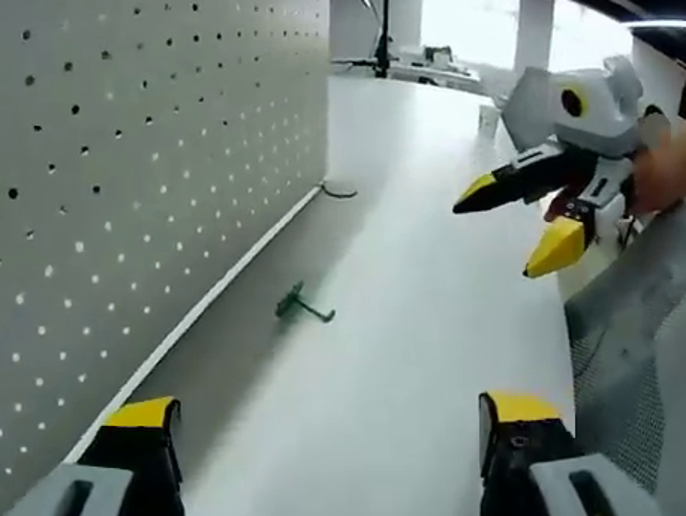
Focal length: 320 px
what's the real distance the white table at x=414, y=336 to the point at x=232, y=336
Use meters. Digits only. 0.158
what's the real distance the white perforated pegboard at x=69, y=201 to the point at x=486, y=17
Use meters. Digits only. 5.765
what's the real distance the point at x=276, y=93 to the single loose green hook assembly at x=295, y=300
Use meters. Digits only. 0.211
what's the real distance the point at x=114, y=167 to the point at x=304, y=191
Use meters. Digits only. 0.293
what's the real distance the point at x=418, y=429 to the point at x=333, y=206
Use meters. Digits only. 0.314
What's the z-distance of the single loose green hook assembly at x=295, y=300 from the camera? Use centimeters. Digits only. 29.0
